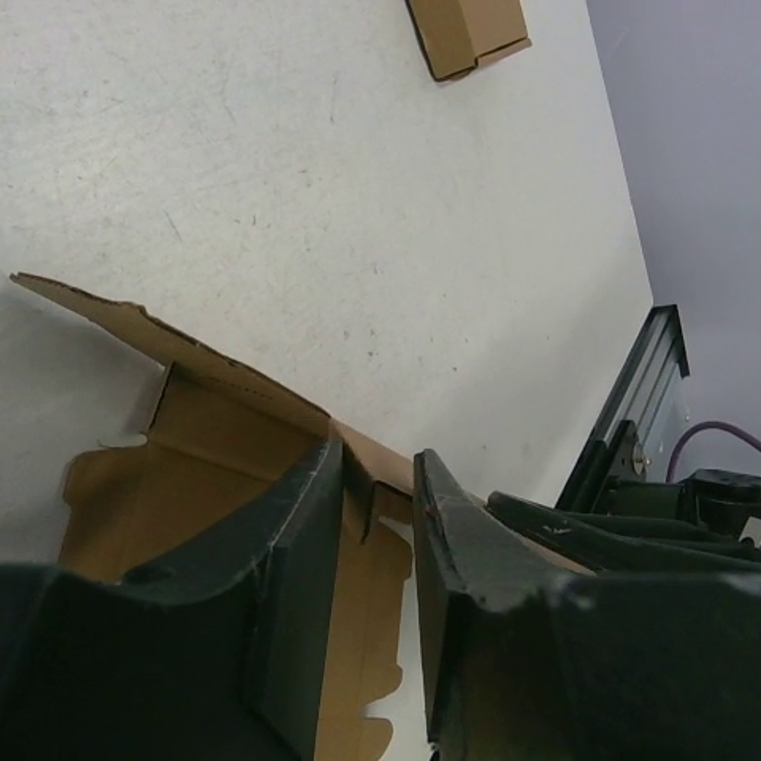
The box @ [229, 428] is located 3.3 in from the end effector's fingertips.
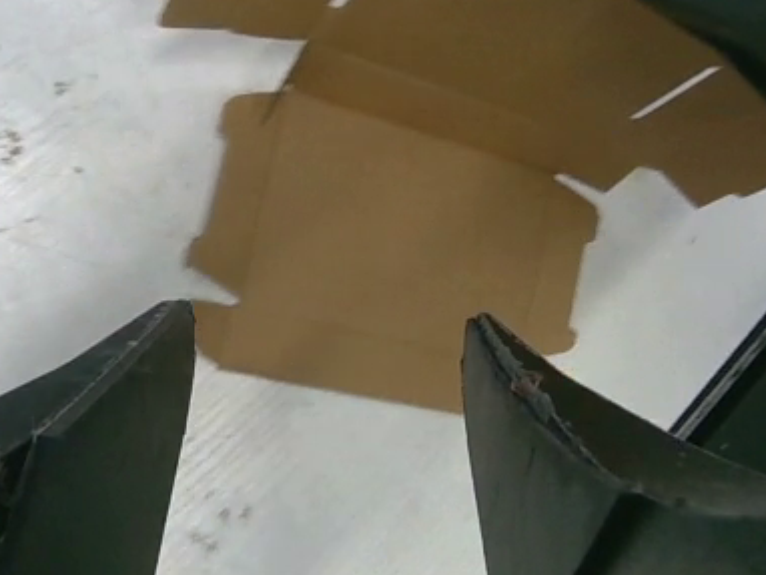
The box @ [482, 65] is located 5.8 in from the end effector's fingertips.
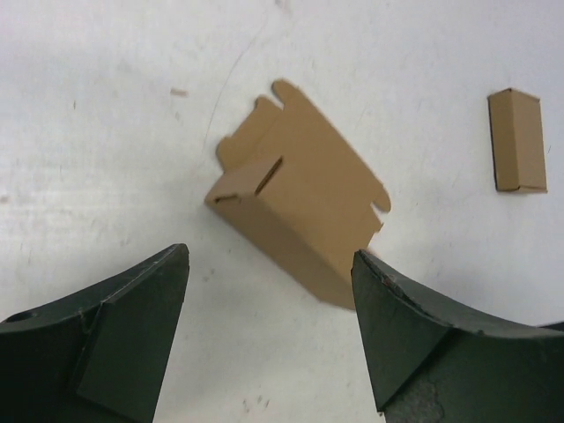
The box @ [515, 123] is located 17.2 in from the end effector's fingertips.
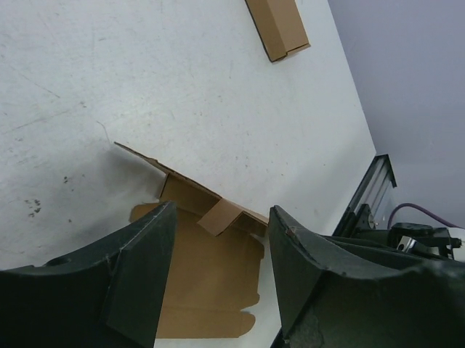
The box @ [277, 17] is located 12.7 in from the end effector's fingertips.
